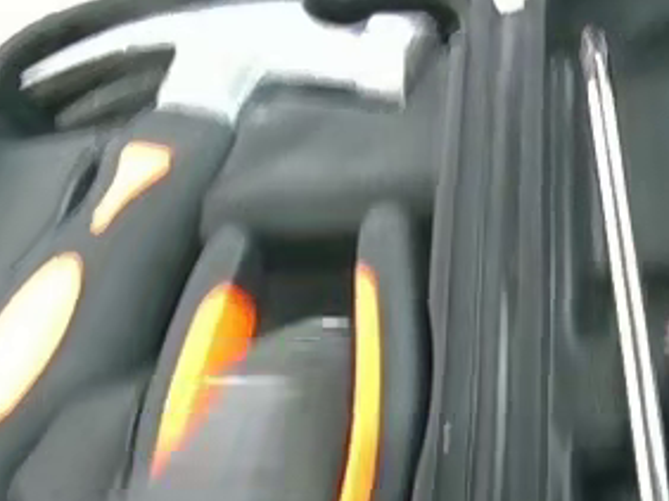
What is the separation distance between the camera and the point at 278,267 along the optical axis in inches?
7.52

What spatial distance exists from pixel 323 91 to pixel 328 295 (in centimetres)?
4.9

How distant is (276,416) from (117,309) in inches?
4.33

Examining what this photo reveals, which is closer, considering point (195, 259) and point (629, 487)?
point (629, 487)

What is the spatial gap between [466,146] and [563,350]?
48 mm

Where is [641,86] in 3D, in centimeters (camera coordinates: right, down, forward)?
(6.1, -3.3, 18.2)

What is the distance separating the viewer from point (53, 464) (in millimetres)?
174

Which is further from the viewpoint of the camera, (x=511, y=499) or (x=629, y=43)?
(x=629, y=43)

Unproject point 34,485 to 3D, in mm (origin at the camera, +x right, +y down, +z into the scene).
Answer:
(-54, 43, 174)

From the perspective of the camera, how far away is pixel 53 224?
0.21m

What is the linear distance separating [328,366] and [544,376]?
0.06 m

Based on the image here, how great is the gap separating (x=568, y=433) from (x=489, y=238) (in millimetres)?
38

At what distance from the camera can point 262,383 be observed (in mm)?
92

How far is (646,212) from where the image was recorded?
164 millimetres

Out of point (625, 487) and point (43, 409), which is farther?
point (43, 409)

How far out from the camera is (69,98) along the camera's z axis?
0.24m

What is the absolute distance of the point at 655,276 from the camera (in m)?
0.16

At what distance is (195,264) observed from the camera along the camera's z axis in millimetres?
192

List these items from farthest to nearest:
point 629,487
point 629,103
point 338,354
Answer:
point 629,103
point 629,487
point 338,354

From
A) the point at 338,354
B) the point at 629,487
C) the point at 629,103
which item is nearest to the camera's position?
the point at 338,354

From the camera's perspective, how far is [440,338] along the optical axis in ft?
0.51

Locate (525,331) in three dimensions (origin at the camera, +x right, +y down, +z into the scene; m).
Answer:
(0.031, 0.013, 0.151)

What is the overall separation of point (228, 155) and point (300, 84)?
0.076 feet
